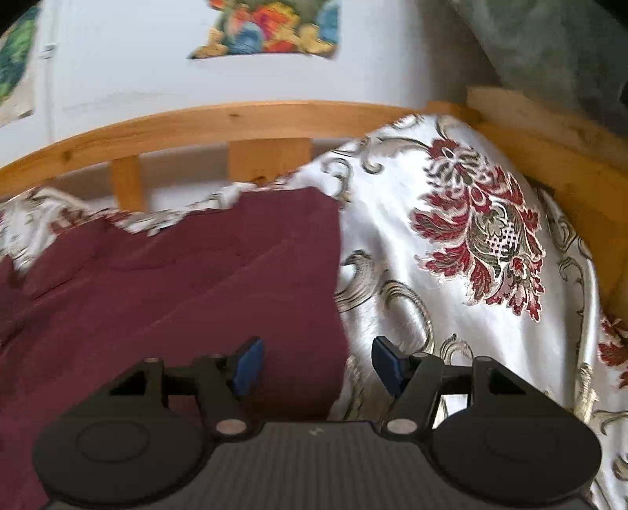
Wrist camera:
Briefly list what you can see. Maroon cloth, silvery patterned fabric, wooden frame, colorful wall pictures, grey plastic-like sheet, gripper
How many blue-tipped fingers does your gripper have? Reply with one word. Two
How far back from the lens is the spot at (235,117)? 0.341 metres
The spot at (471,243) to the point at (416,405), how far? 0.190 metres
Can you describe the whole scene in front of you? A plain maroon cloth is draped beside shiny silver-white fabric with a red floral motif and scrolling patterns, in front of a curved wooden frame. Behind it is a pale wall with parts of colorful pictures, and a greyish sheet hangs at the upper right. My black gripper with blue fingertips is at the bottom of the view.
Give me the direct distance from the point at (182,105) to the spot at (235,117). 0.116 metres
